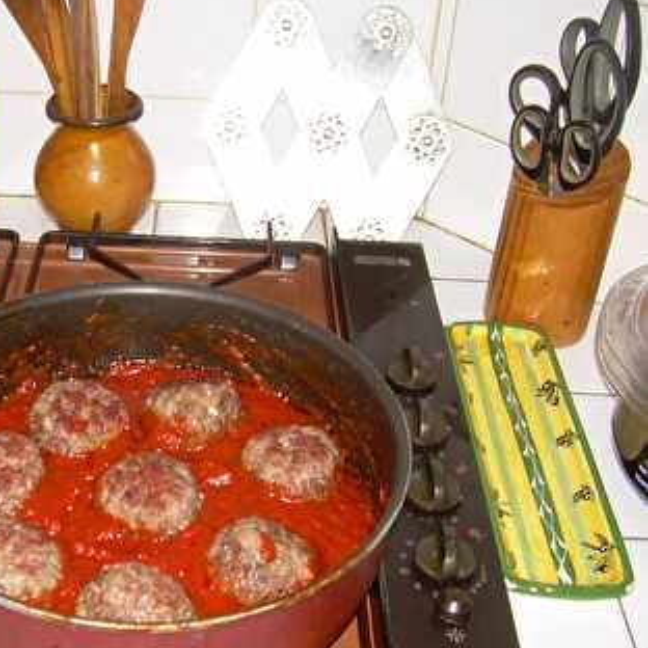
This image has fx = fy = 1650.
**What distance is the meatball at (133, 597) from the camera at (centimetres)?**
~92.2 centimetres.

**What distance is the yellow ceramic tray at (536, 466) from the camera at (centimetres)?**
~104.1 centimetres.

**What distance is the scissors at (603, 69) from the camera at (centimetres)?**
~105.6 centimetres.

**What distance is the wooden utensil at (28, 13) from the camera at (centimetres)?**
~112.7 centimetres.

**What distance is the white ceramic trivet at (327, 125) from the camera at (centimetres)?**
~123.3 centimetres.

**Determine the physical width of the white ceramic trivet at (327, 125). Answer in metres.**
~0.182 metres.

